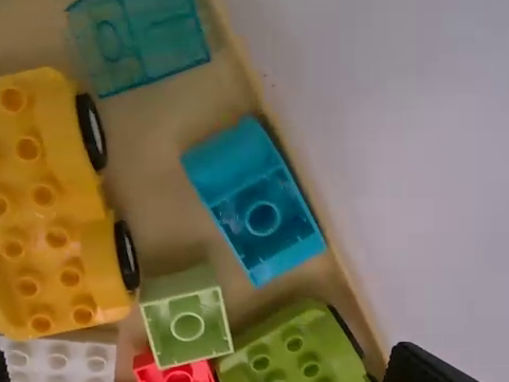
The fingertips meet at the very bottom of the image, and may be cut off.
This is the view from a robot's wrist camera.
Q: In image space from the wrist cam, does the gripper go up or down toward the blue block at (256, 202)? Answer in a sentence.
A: It has to go up to point at the blue block at (256, 202).
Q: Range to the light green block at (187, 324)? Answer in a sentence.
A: That's 16.9cm.
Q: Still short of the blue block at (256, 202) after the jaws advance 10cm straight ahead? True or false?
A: false
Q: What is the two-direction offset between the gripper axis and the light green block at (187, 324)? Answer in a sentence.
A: To center the light green block at (187, 324) on the tool axis, the gripper moves 0.4cm left and 4.0cm down.
